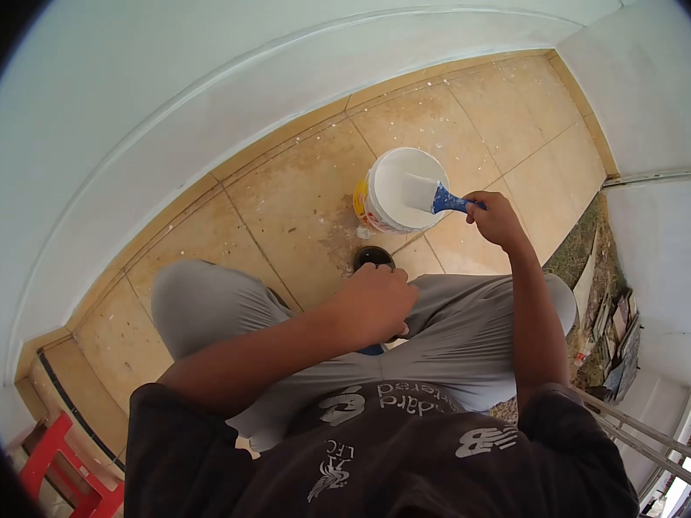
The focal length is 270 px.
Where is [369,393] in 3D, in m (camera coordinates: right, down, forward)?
(0.029, 0.169, 0.305)

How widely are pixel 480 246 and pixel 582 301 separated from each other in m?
0.934

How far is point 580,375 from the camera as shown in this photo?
42.14 inches

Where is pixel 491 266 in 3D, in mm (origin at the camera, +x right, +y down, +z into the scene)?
(484, 25, 790)

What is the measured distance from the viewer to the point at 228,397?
23.7 cm

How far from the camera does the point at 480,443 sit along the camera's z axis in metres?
0.171

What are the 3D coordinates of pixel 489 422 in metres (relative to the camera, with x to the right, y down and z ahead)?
(0.145, 0.168, 0.205)

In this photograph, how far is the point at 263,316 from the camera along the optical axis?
32.2 centimetres

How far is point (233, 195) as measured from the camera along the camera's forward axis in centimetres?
64.5

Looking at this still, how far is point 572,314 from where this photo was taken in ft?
1.097

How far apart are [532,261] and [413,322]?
0.277m

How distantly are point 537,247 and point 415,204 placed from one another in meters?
0.680

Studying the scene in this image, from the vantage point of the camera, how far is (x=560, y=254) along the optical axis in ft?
3.110

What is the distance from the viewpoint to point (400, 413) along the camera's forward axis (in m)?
0.253

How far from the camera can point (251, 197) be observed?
0.655 meters

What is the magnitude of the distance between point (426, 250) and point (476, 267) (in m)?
0.194
